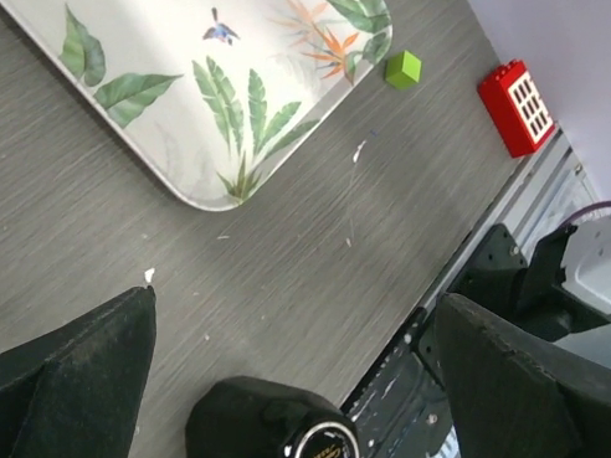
If the red block at 509,93 were packed so it is in the same image column as the small green cube at 402,63, would that mean pushing it left?
yes
A pointer held at the red block at 509,93 should indicate the black mug. Which way in the image does it aim horizontally, right or left?
left
After turning the picture upside down, would the black mug end up nearer the bottom edge than the small green cube at 402,63?
no
If a sheet were pulled sideways across the picture so it covered the small green cube at 402,63 before the black mug, which side would it come from, right or left?
right
Taking the top-left corner as the origin, which would have the minimum y pixel coordinate, the black mug or the red block at 509,93?
the red block
